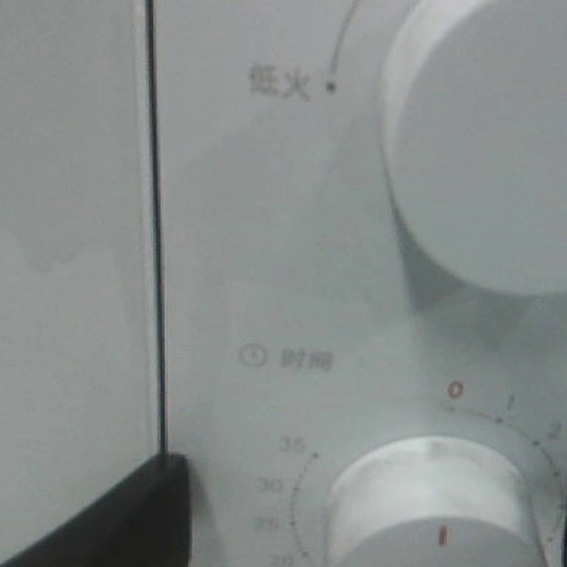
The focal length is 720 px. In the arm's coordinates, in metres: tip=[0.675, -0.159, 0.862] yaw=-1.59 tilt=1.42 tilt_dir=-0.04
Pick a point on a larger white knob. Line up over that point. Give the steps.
Larger white knob: pixel (551, 138)
Where the gripper would land: (387, 508)
Offset right in the image ≈ 0.006 m
Offset up in the image ≈ -0.012 m (measured in the arm's xy plane; from this camera angle, the point appears above the landing spot)
Image right, in the arm's axes = (cos(yaw), sin(yaw)) = (cos(-1.59), sin(-1.59)) = (-0.019, -1.000)
Image up, in the arm's axes = (-sin(yaw), cos(yaw)) = (1.000, -0.019)
Move = offset right * image right + offset up * image up = 0.006 * (-0.019, -1.000) + (-0.012) * (1.000, -0.019) = (-0.012, -0.006) m
Goal = tip + move = (0.675, -0.159) + (-0.012, -0.006) = (0.663, -0.165) m
Distance to move = sqrt((-0.012)^2 + (-0.006)^2) = 0.013 m
Already lined up (within 0.02 m)? 0.013 < 0.02, so yes
